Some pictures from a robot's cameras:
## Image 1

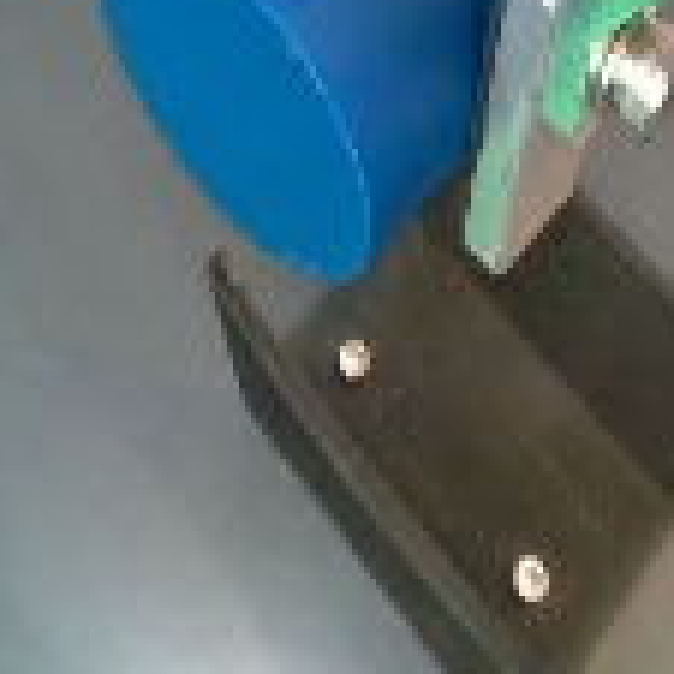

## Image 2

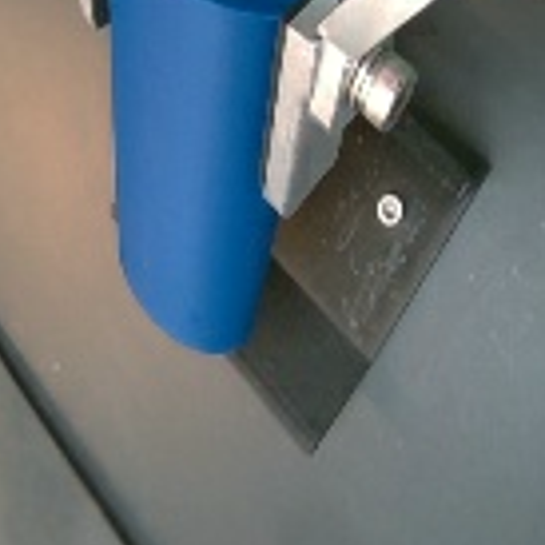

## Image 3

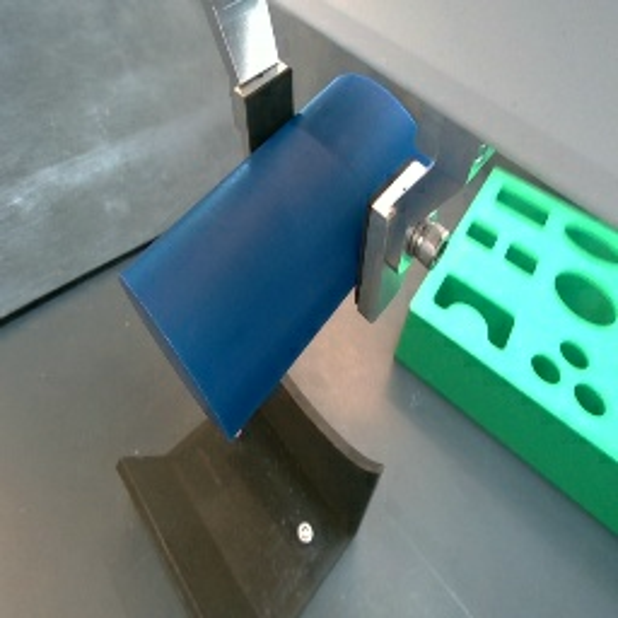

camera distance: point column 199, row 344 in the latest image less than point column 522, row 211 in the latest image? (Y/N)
Y.
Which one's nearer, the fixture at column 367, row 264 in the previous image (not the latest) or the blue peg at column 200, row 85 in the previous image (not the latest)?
The blue peg is nearer.
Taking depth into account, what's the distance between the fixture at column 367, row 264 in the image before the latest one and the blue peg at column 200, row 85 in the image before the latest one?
About 15.9 cm, straight-line.
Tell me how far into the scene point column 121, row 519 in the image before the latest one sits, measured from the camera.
Looks like 34.5 cm.
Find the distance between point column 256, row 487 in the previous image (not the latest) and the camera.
Point column 256, row 487 in the previous image (not the latest) sits about 31.1 cm away.
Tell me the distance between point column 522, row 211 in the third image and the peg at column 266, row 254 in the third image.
approx 40.0 cm
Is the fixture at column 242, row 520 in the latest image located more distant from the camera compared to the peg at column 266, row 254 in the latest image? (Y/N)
Y.
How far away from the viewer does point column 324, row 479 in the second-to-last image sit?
About 29.7 cm.
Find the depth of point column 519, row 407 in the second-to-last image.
The depth is 26.3 cm.
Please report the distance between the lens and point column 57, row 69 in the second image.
About 32.9 cm.
